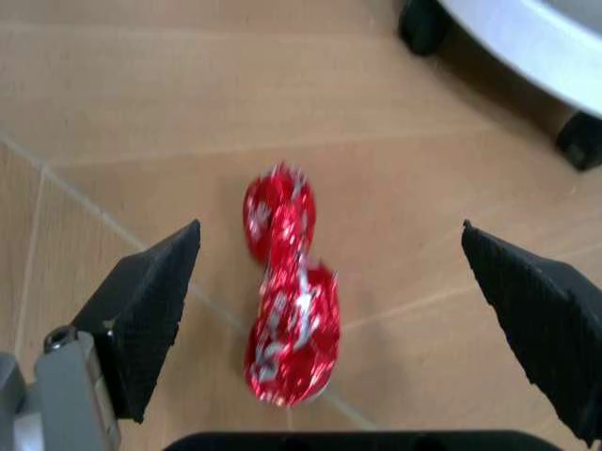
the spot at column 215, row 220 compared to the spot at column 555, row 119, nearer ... spot at column 215, row 220
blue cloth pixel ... not in this picture
